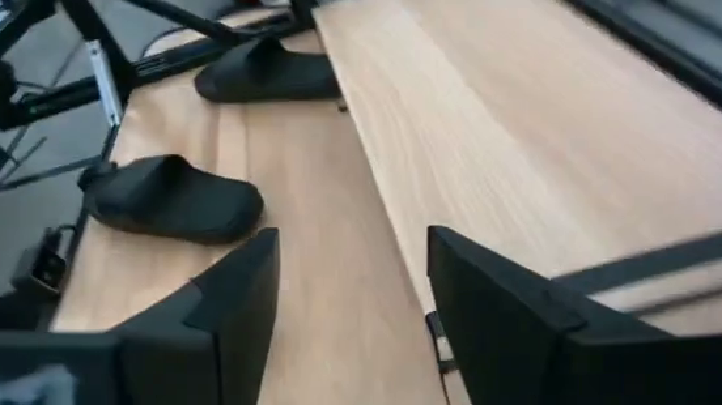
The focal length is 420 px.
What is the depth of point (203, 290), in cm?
6.9
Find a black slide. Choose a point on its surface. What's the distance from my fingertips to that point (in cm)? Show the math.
Where the fingertips would meet: pixel (351, 243), depth ≈ 10.9 cm
Black slide: pixel (157, 197), depth ≈ 49.7 cm
Forward = object depth − fingertip depth = 49.7 − 10.9 = 38.8 cm
Right of the fingertips ≈ -19.2 cm
Down from the fingertips ≈ 1.3 cm
Total distance = √(forward² + right² + down²) = √(38.8² + (-19.2)² + 1.3²) = 43.3 cm
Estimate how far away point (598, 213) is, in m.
0.21
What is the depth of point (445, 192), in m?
0.24
